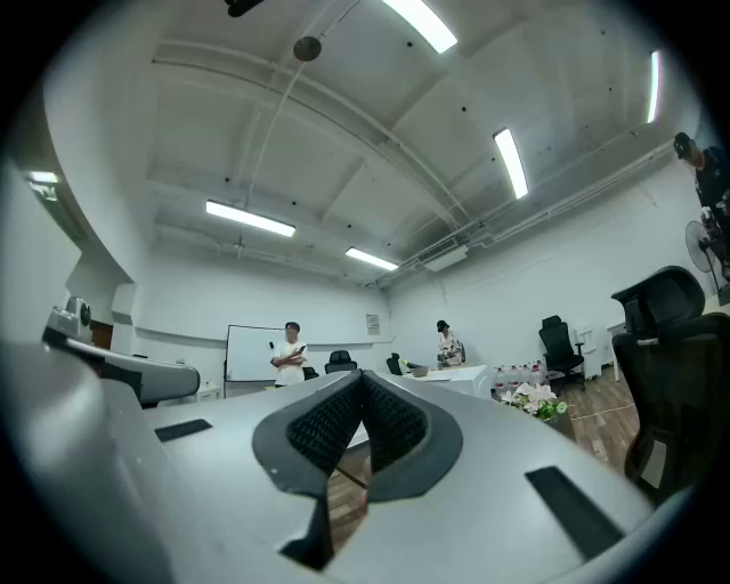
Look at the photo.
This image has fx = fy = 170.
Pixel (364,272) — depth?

175.6 in

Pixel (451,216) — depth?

112.3 in

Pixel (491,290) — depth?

120.4 in

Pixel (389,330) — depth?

194.6 in

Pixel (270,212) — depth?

92.8 in

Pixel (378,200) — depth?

107.7 in

